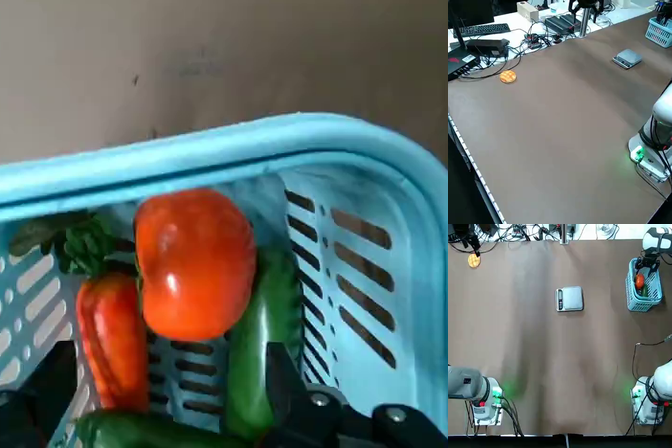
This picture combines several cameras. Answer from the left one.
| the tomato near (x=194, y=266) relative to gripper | 0.9 cm right, 2.7 cm up and 3.7 cm forward |
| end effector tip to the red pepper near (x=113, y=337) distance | 8.8 cm |
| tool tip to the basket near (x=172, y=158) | 9.1 cm |
